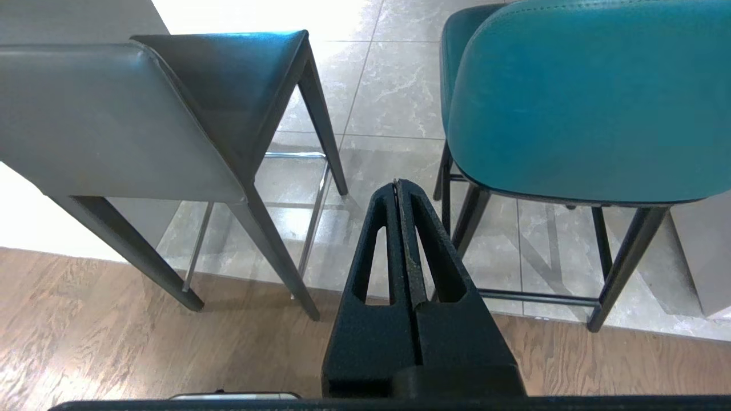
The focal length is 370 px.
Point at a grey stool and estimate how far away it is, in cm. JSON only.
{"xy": [140, 119], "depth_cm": 41.3}
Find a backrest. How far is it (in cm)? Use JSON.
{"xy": [103, 136], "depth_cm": 44.8}
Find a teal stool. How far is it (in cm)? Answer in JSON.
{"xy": [587, 81], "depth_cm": 29.7}
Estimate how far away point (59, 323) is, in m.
1.039
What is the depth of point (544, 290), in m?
0.938
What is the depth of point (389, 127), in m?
1.317
